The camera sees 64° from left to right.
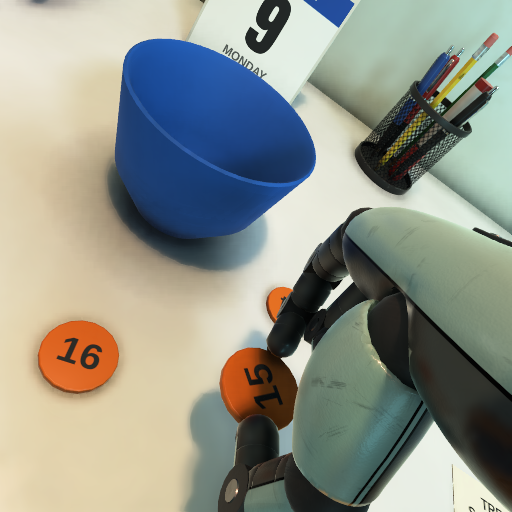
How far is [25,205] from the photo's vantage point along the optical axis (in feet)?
0.756

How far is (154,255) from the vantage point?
0.255 m

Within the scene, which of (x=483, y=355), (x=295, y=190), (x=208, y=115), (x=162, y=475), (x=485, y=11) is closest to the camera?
(x=483, y=355)

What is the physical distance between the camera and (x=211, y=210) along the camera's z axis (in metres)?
0.221

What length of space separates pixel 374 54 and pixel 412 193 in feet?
0.598

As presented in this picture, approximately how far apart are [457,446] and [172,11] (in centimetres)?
52.7

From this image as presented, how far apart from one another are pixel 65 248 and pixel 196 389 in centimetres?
10.6

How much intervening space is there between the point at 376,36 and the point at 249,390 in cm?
49.4

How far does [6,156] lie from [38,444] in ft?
0.544

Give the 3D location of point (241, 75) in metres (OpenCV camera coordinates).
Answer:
(-0.010, -0.122, 0.277)

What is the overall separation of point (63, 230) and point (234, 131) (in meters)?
0.136

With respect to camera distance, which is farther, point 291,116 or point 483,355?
point 291,116

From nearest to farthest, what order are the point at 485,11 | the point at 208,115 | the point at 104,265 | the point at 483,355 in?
the point at 483,355
the point at 104,265
the point at 208,115
the point at 485,11

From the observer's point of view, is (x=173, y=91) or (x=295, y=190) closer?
(x=173, y=91)

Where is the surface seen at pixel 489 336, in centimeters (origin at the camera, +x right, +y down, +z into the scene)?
(3.6, 1.2, 6.3)

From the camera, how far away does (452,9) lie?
1.536 feet

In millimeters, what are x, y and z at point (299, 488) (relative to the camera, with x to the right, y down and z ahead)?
(11, 57, 100)

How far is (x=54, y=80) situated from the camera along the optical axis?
0.994ft

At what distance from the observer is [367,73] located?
53.5cm

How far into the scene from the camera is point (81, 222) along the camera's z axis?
24.3cm

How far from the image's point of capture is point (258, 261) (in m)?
0.300

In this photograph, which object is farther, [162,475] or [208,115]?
[208,115]

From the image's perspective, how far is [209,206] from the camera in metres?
0.218
